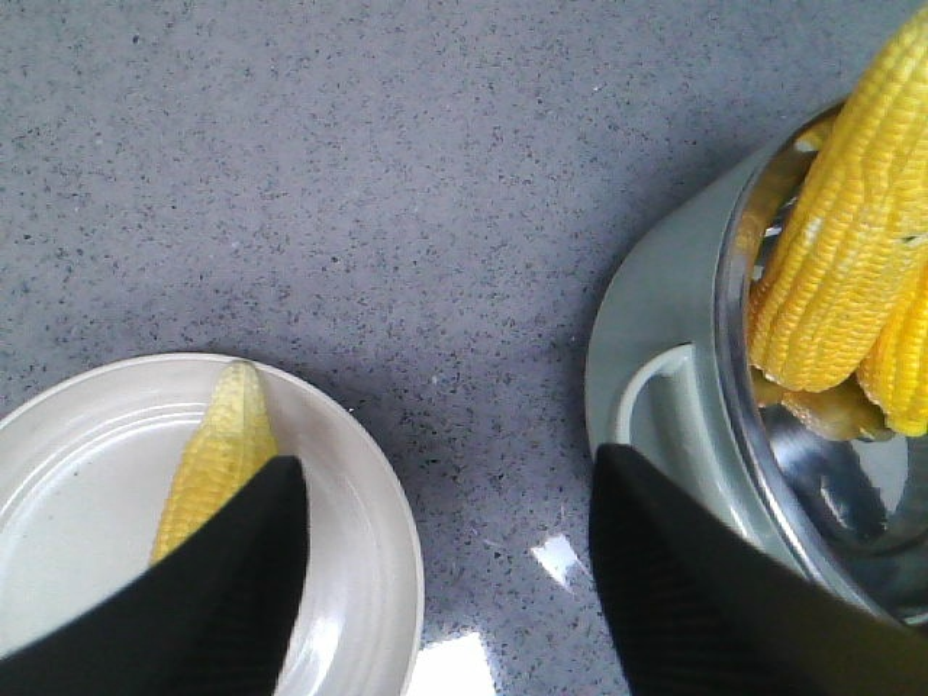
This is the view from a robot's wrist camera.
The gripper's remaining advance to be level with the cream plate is 17.1 centimetres.
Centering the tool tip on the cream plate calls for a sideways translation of 15.1 centimetres to the left.
